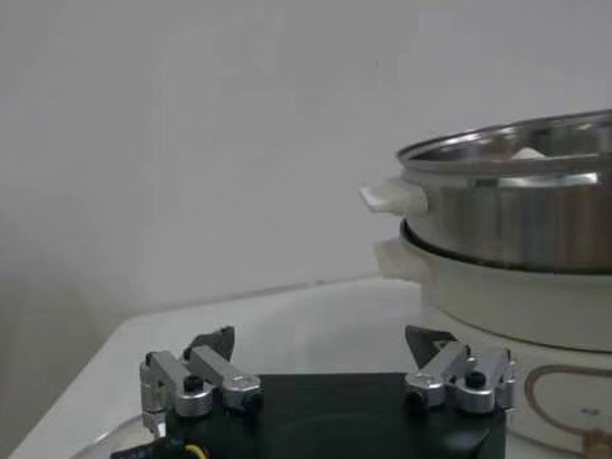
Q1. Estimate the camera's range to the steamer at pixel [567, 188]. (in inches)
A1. I'd say 10 inches.

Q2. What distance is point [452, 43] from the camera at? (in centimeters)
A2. Approximately 61 centimeters.

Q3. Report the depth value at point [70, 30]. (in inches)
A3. Roughly 23 inches from the viewpoint.

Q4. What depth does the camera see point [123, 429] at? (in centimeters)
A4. 42 centimeters from the camera.

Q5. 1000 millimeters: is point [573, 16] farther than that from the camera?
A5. no

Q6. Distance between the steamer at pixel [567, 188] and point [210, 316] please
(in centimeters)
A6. Roughly 52 centimeters.

